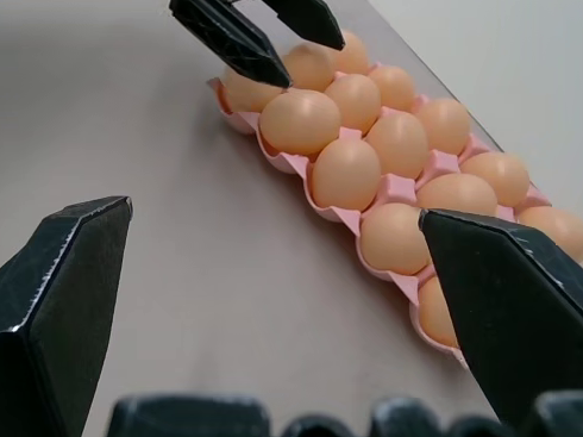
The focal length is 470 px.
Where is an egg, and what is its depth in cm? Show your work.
Location: (392, 242)
Opposite edges: (382, 205), (400, 273)
Span in the image = √((400 − 382)² + (273 − 205)²) = 70 px
Actual span ≈ 3.7 cm
Distance from the camera = focal length × actual span / span in the image = 470 × 3.7 / 70 = 24.8 cm
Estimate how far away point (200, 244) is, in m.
0.267
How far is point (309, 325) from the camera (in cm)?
24.6
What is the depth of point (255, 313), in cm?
24.5
